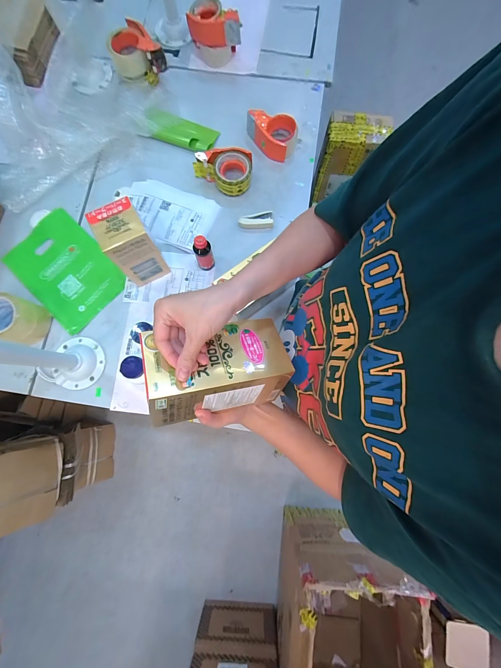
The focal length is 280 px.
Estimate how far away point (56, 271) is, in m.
0.711
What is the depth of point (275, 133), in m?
0.707
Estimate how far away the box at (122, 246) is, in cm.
63.1
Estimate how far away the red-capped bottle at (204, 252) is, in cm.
66.6
